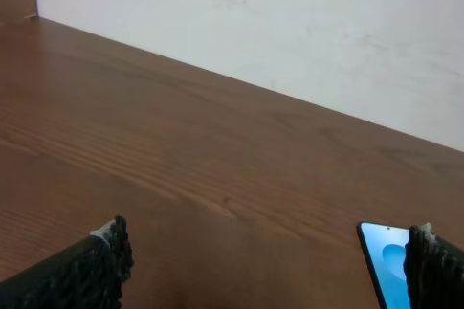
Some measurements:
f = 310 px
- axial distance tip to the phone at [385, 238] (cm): 18.6
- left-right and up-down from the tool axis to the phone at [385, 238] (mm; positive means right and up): [125, -178]
